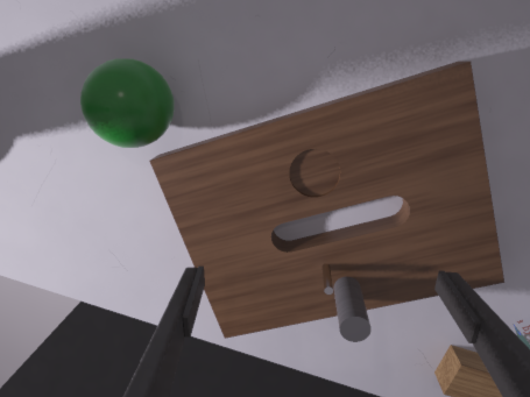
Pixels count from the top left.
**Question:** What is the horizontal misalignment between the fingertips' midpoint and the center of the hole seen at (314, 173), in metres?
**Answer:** 0.014

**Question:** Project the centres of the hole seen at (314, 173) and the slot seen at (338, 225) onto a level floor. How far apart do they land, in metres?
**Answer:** 0.042

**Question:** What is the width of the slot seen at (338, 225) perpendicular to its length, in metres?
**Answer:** 0.024

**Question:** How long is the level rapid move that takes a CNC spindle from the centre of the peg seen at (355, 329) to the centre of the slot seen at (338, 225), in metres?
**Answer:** 0.052

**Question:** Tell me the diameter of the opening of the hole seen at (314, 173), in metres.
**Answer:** 0.035

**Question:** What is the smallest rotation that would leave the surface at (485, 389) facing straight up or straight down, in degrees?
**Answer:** 0

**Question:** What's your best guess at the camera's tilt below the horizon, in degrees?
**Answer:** 69

